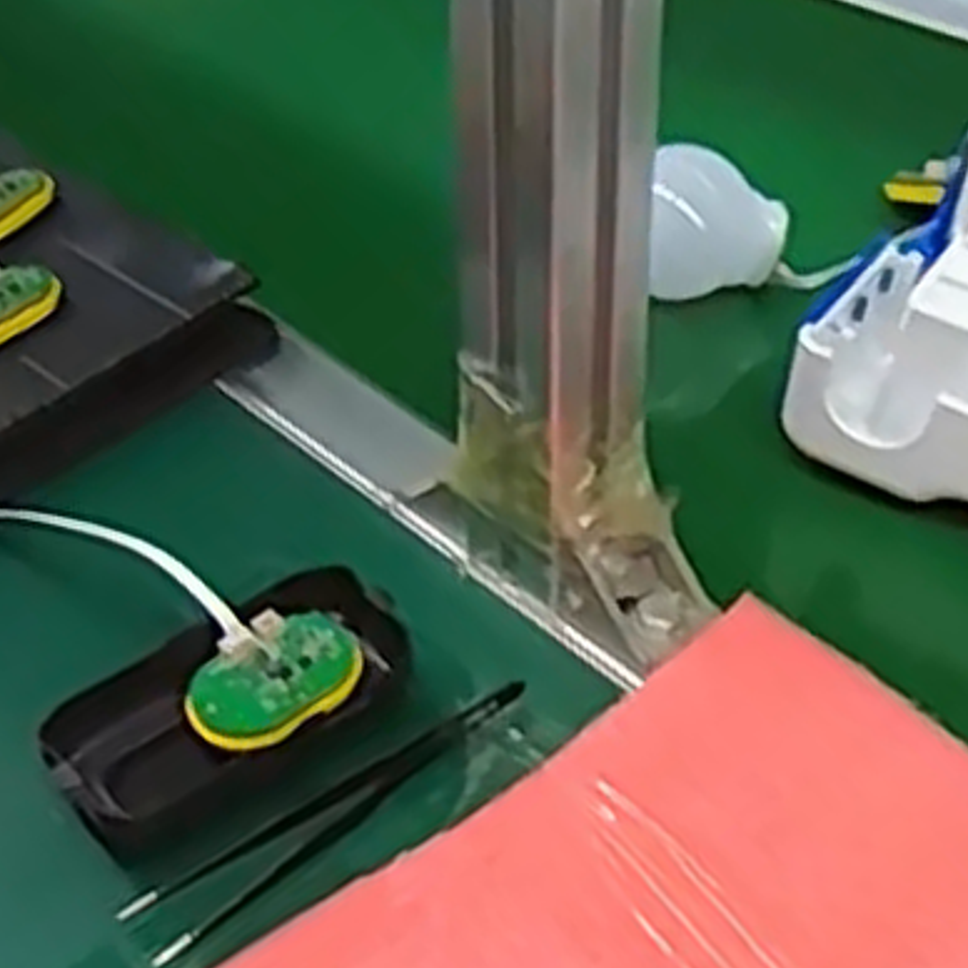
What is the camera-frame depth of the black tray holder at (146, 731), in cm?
48.2
